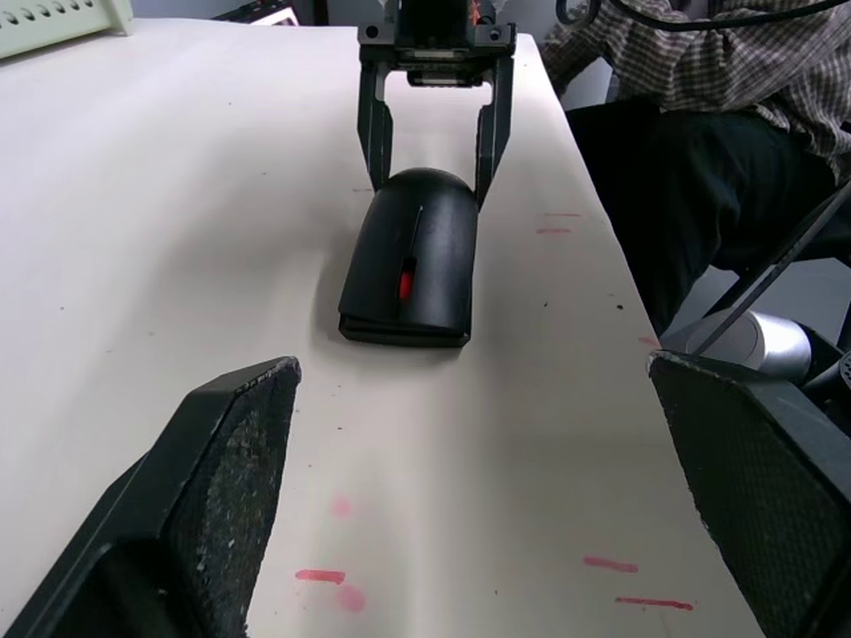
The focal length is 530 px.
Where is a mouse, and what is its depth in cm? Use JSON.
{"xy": [408, 279], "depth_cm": 22.4}
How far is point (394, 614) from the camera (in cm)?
14.5
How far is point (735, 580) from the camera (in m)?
0.076
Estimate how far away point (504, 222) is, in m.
0.307
